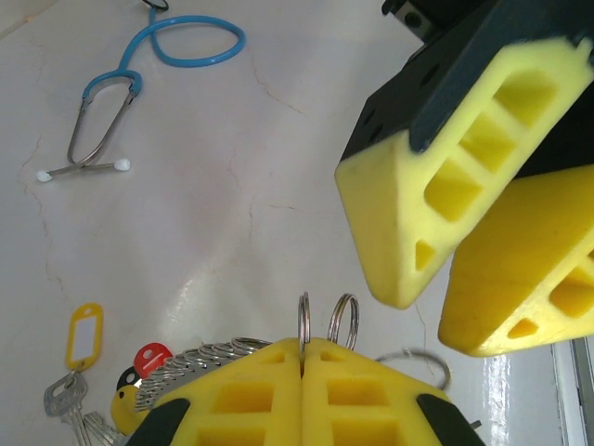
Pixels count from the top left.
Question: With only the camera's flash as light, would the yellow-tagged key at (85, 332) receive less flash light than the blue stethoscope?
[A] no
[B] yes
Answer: A

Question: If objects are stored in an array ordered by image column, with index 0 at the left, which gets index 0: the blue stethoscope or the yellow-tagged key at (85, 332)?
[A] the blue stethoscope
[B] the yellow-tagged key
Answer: B

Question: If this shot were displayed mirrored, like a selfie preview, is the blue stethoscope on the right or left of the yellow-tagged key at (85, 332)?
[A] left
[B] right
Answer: A

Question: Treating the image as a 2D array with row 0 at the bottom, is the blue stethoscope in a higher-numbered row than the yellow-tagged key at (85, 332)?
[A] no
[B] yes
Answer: B

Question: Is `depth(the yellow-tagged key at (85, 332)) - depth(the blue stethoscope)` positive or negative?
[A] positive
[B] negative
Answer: B

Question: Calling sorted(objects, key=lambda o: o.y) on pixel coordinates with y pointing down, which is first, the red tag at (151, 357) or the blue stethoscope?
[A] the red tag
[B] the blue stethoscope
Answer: B

